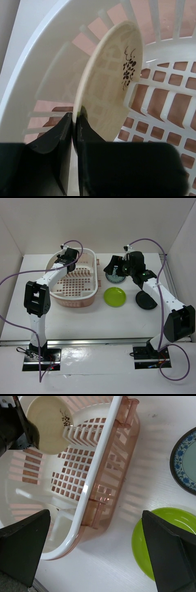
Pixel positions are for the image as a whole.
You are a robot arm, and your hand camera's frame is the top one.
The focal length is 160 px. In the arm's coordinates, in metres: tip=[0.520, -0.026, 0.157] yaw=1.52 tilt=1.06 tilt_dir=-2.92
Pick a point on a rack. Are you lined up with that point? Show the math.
Rack: at (26, 63)
Spot straight below the gripper: (112, 117)
Gap right in the image ≈ -0.038 m
Gap up in the image ≈ 0.049 m
Image right, in the arm's axes = (cos(yaw), sin(yaw)) = (cos(1.52), sin(1.52)) = (0.051, 0.999)
Image up, in the arm's axes = (-sin(yaw), cos(yaw)) = (-0.999, 0.051)
Move = gap right · image right + gap up · image up = -0.038 · (0.051, 0.999) + 0.049 · (-0.999, 0.051) = (-0.051, -0.035) m
Goal = tip + move = (0.520, -0.026) + (-0.051, -0.035) = (0.469, -0.061) m
Distance to move = √((-0.051)² + (-0.035)²) = 0.062 m
Lined up (within 0.02 m)? 0.062 ≥ 0.02, so no
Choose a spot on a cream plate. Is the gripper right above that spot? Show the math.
Cream plate: at (112, 81)
Spot straight below the gripper: (112, 117)
Gap right in the image ≈ 0.023 m
Gap up in the image ≈ 0.041 m
Image right, in the arm's axes = (cos(yaw), sin(yaw)) = (cos(1.52), sin(1.52)) = (0.051, 0.999)
Image up, in the arm's axes = (-sin(yaw), cos(yaw)) = (-0.999, 0.051)
Move = gap right · image right + gap up · image up = 0.023 · (0.051, 0.999) + 0.041 · (-0.999, 0.051) = (-0.040, 0.025) m
Goal = tip + move = (0.520, -0.026) + (-0.040, 0.025) = (0.480, -0.001) m
Distance to move = √((-0.040)² + 0.025²) = 0.047 m
Lined up (within 0.02 m)? 0.047 ≥ 0.02, so no
